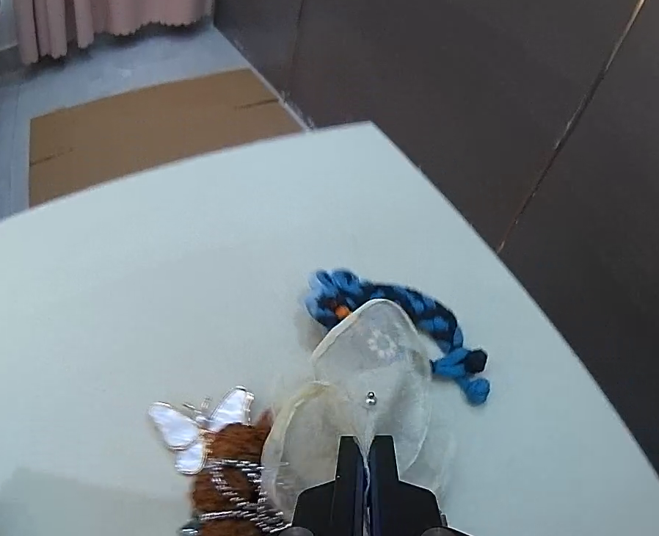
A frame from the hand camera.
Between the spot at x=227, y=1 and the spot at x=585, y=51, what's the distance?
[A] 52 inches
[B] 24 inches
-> A
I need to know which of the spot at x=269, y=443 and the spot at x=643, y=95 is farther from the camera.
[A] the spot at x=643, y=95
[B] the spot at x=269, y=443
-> A
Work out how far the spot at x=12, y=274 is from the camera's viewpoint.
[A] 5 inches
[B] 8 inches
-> B
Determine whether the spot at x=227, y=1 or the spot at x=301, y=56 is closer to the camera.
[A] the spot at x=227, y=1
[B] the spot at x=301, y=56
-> B
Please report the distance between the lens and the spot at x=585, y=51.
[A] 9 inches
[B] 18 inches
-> B
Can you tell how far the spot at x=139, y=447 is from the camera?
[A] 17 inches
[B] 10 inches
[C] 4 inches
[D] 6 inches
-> D
